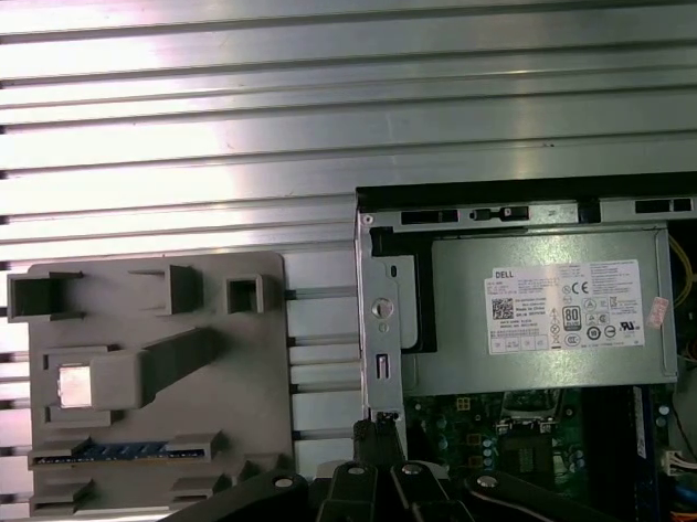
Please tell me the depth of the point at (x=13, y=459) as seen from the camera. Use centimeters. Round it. Roughly 37 centimeters from the viewpoint.
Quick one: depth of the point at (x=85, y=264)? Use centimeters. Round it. Its depth is about 37 centimeters.
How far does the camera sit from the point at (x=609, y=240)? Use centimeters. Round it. I'd say 21 centimeters.
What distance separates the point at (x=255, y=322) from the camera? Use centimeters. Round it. It's 37 centimeters away.
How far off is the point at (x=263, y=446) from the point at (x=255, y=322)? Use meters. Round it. Approximately 0.10 meters.
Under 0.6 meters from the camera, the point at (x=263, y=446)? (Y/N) Y
